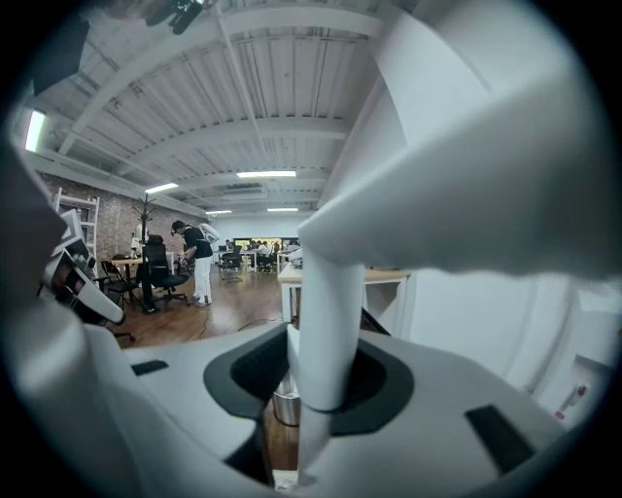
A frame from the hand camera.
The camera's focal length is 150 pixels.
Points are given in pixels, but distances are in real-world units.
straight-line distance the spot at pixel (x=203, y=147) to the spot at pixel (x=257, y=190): 2.16 metres
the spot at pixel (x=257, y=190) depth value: 4.39 metres
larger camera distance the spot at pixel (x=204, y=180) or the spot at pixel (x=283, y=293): the spot at pixel (x=204, y=180)
